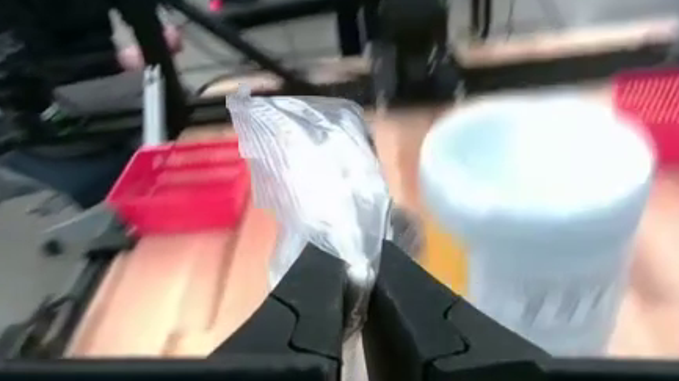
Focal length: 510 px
Question: Give the range difference of the spot at pixel (526, 87) relative to the spot at pixel (617, 99).
A. 126mm B. 32mm C. 63mm
Answer: A

Question: Find the depth of the spot at pixel (463, 331).
A. 67mm B. 39mm
Answer: A

Question: Based on this photo, what's the distance between the spot at pixel (463, 331) and the spot at pixel (548, 7)?
A. 3625mm B. 7828mm C. 16905mm
Answer: A

Question: Depth estimate for the spot at pixel (220, 328), please.
A. 462mm B. 287mm C. 179mm D. 742mm
Answer: A

Question: Please report the distance between the lens and the spot at pixel (559, 138).
A. 1803mm B. 505mm C. 268mm D. 954mm
Answer: C

Question: Estimate the distance from the camera to the spot at pixel (595, 279).
A. 243mm B. 84mm C. 50mm D. 143mm
Answer: A

Question: Based on this photo, what's the distance between the spot at pixel (559, 138) and the spot at pixel (617, 99)?
A. 395mm B. 281mm
Answer: A

Question: Can you tell how far the spot at pixel (548, 7) is from the camera?
A. 3245mm B. 6611mm
Answer: A

